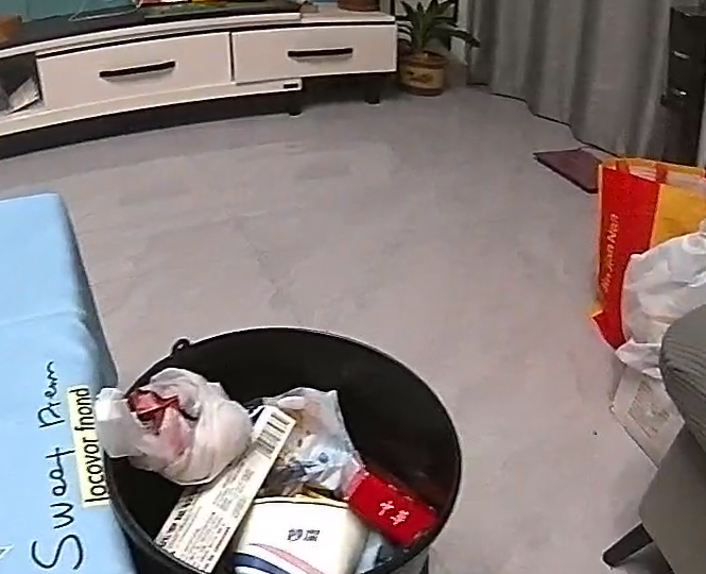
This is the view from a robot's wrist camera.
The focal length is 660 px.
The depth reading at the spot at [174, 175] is 5.7 feet.
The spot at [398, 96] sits 8.1 feet from the camera.
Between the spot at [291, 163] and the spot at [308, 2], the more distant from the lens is the spot at [308, 2].
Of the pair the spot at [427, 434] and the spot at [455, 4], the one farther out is the spot at [455, 4].
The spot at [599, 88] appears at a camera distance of 7.1 feet.
